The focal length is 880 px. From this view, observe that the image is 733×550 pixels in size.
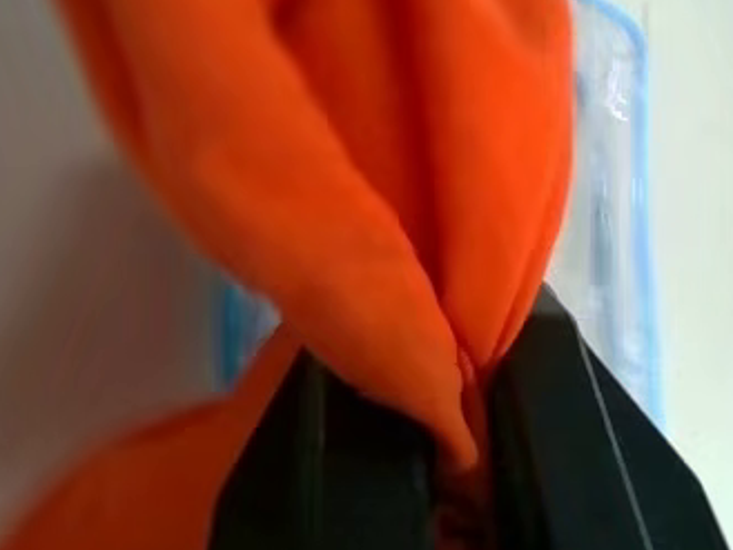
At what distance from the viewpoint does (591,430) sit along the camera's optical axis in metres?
0.06

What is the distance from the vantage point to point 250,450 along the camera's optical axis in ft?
0.21

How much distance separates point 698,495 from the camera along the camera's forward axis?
64 mm

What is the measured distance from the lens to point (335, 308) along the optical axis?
0.07 m

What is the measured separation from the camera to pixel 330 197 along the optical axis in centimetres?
6.7

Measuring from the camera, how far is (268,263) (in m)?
0.07

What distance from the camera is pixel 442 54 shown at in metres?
0.07

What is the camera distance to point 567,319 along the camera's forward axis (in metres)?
0.07

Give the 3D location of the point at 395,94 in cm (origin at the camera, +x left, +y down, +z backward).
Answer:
(-0.2, -1.5, -7.4)

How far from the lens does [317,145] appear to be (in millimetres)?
69

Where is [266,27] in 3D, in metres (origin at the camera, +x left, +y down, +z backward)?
(0.008, -0.021, -0.072)

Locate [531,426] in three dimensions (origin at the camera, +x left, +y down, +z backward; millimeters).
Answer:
(-12, 11, -64)
